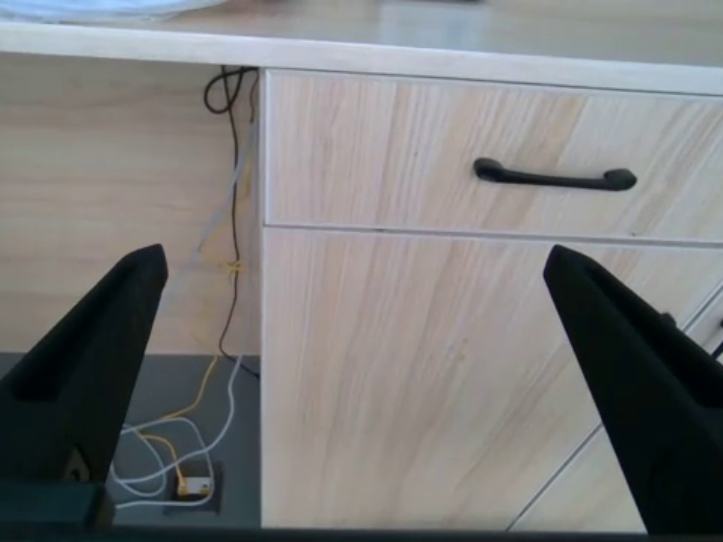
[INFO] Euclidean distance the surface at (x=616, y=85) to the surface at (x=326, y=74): 7.8 in
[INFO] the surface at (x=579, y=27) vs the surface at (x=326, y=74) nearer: The surface at (x=326, y=74)
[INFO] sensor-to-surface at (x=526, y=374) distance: 23.4 in
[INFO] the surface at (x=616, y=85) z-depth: 14.2 in
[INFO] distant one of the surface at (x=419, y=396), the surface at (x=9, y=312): The surface at (x=9, y=312)
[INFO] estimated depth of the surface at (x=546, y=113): 14.6 in
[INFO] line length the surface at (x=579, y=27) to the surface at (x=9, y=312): 49.4 in
